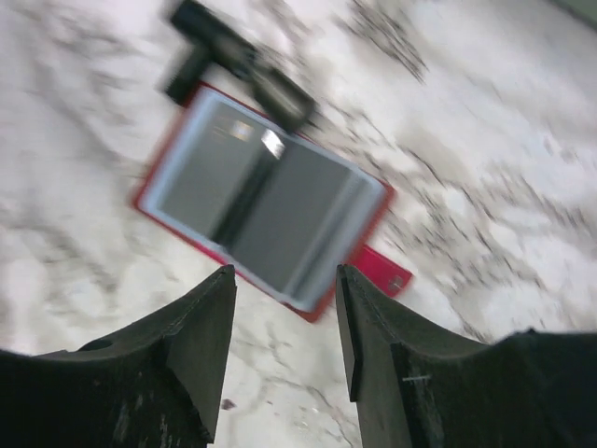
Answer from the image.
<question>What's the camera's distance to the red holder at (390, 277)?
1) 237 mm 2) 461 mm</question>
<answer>1)</answer>
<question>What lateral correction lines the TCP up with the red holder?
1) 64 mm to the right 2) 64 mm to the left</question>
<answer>1)</answer>
